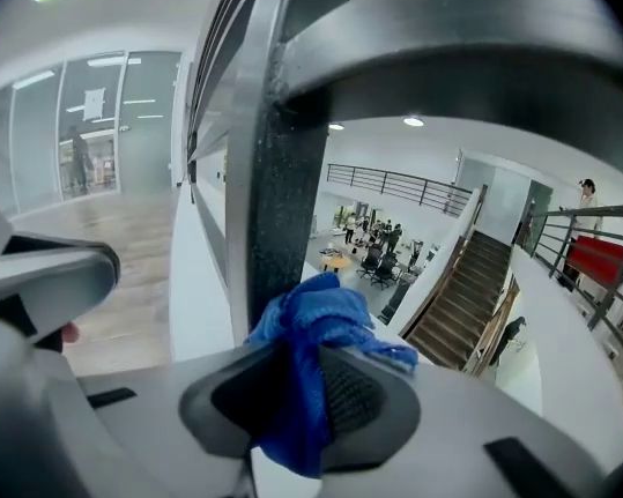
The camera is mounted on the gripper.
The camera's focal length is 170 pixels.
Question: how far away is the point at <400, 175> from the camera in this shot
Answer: 5.73 meters.

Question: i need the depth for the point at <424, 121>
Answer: 4.53 meters.

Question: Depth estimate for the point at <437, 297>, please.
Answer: 3.37 meters.

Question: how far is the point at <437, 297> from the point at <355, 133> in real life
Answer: 6.99 meters.

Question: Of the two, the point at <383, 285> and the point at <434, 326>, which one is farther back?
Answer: The point at <383, 285>.

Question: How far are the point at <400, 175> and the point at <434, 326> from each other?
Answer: 5.05 meters.

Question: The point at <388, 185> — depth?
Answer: 6.23 meters.

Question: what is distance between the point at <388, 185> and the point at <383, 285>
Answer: 3.75 meters.

